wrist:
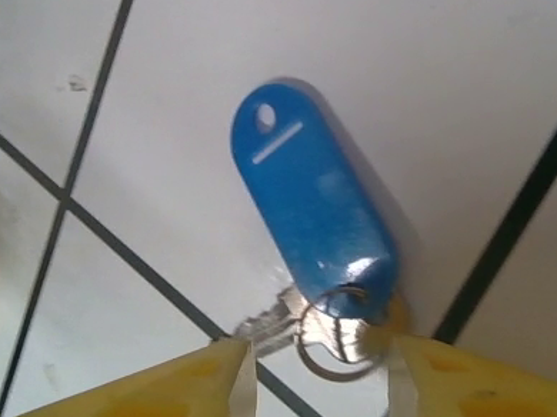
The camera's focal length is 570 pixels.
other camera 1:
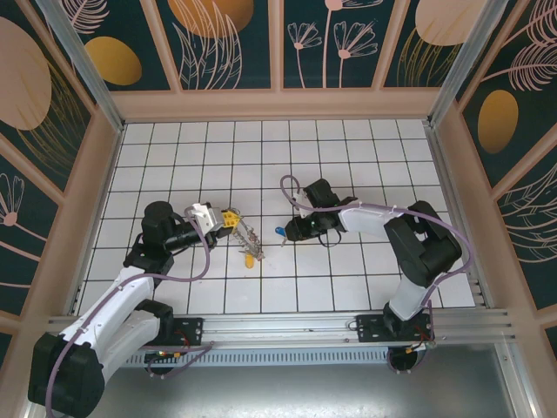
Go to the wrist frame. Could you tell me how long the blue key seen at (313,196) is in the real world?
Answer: 51 millimetres
